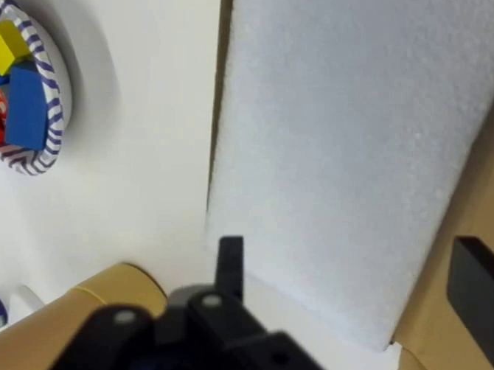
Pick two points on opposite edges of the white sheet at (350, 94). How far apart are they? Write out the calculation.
Physical size ≈ 12.0 cm
Endpoints: (229, 42), (471, 146)
Size in pixels = √((471 − 229)² + (146 − 42)²) = 263 px
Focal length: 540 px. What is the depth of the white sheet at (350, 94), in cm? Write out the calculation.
Depth = focal length × physical size ÷ size in pixels = 540 × 12.0 ÷ 263 = 24.6 cm
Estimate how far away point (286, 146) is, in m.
0.271
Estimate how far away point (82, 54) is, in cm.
39.8
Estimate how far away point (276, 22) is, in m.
0.243
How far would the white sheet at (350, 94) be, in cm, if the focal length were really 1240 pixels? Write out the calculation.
Depth = focal length × physical size ÷ size in pixels = 1240 × 12.0 ÷ 263 = 56.6 cm
